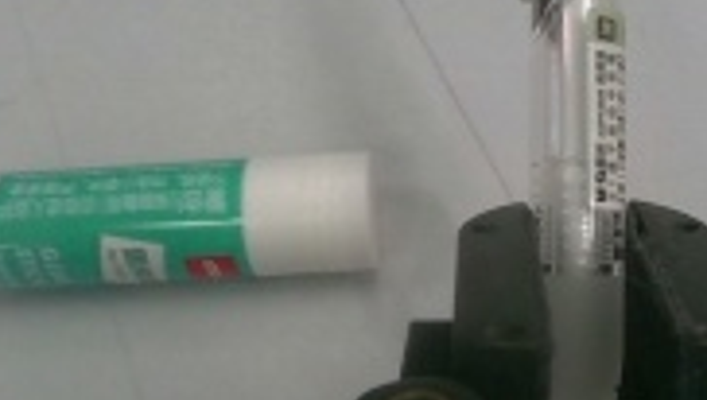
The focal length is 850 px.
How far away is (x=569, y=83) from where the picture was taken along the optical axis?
0.088 meters

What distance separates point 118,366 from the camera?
0.629 ft

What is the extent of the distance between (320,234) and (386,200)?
0.099 ft

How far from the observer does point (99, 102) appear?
0.736 ft

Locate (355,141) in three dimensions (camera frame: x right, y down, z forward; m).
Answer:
(0.001, -0.014, 0.209)

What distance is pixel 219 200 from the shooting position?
0.582 feet

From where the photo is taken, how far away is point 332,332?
0.188 metres

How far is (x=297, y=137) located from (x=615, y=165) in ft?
0.435

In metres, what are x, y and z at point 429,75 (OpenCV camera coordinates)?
(0.020, -0.031, 0.215)

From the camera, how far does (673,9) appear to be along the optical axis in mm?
214

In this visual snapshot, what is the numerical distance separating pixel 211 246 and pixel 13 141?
0.073 meters

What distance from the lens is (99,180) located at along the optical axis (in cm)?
18.4

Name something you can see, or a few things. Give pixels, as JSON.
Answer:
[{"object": "clear plastic pen", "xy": [576, 95]}]

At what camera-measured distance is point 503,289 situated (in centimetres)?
8.1

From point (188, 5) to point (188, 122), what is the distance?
0.036 metres

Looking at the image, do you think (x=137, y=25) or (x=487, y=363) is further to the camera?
(x=137, y=25)

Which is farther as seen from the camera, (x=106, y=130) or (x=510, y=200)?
(x=106, y=130)

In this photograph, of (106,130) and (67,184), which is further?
(106,130)
